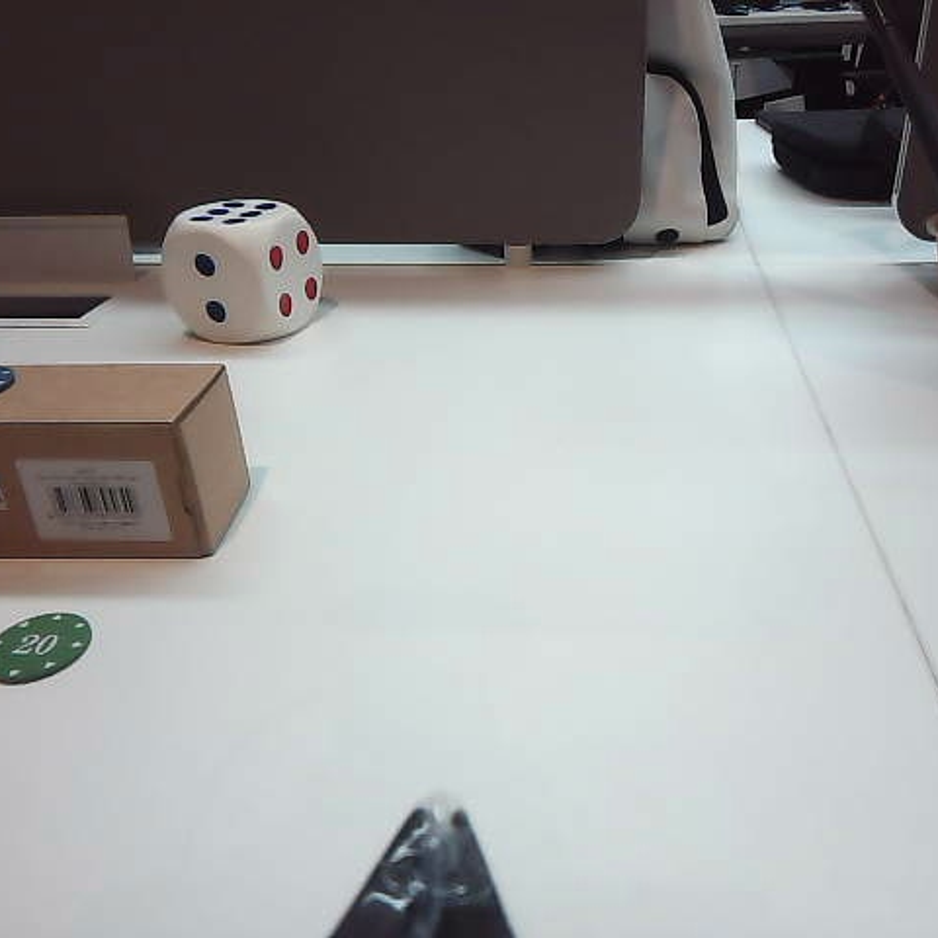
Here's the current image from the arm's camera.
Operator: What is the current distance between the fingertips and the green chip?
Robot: 12.2in
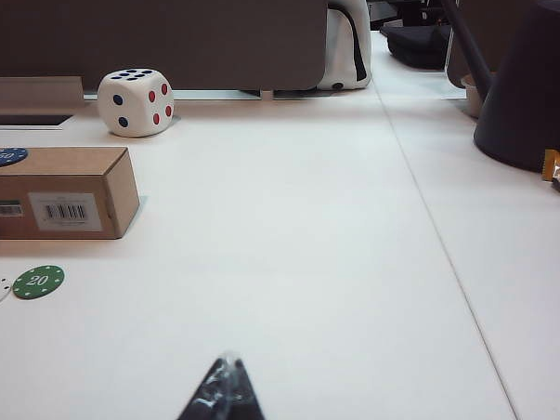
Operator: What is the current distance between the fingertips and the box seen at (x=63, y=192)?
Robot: 13.0in
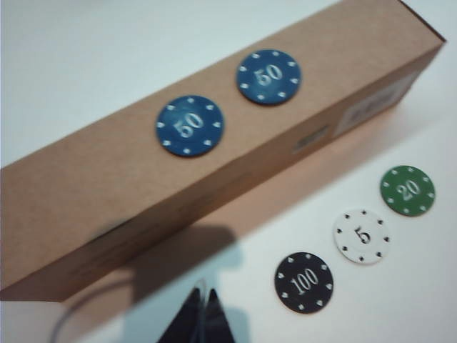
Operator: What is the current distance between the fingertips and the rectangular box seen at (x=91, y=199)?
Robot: 4.0in
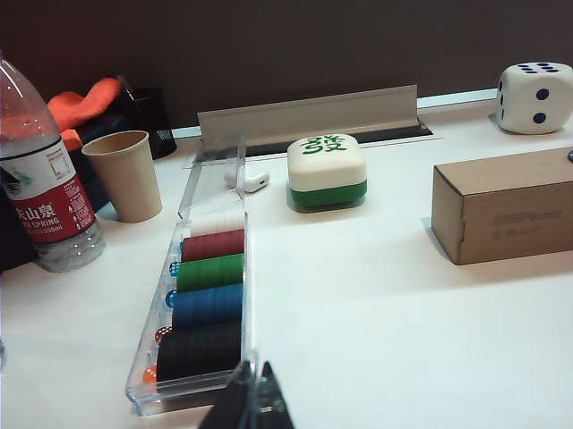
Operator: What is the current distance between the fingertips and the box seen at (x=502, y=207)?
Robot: 11.5in
